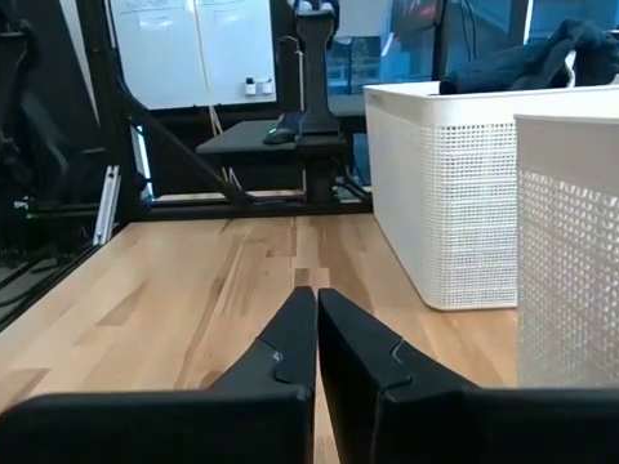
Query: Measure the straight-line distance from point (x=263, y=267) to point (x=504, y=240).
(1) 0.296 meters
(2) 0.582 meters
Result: 1
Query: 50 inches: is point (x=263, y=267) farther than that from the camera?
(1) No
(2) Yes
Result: 1
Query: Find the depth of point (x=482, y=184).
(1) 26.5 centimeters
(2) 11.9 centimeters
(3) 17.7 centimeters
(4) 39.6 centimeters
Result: 4
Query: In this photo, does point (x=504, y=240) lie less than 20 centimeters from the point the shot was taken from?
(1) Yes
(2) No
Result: 2
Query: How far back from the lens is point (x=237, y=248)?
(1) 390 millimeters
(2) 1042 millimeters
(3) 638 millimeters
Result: 3
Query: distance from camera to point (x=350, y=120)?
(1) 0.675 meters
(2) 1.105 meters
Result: 2
